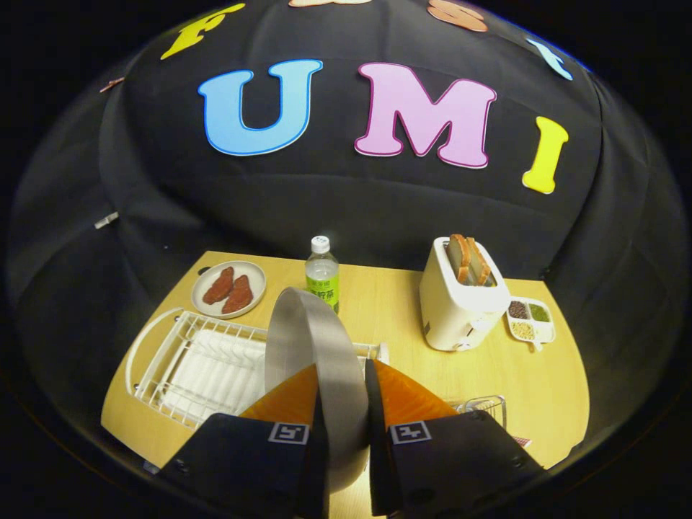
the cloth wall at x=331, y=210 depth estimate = 61 cm.
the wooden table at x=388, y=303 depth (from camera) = 53 cm.
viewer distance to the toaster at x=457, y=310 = 34 cm.
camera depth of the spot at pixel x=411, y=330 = 46 cm.
